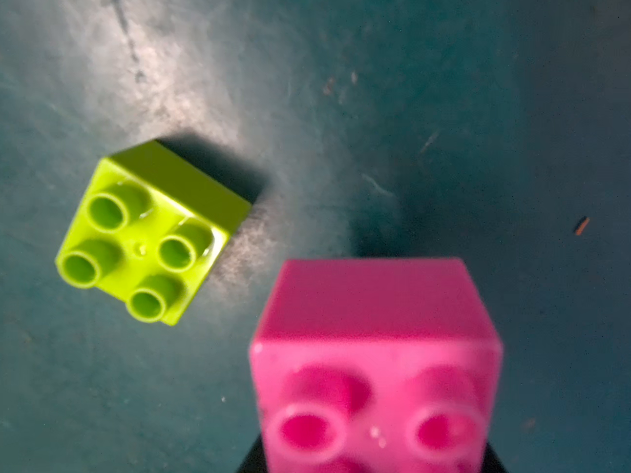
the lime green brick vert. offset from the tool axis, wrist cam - Up 5.2 cm
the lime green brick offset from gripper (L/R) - Left 5.3 cm
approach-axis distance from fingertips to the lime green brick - 0.7 cm
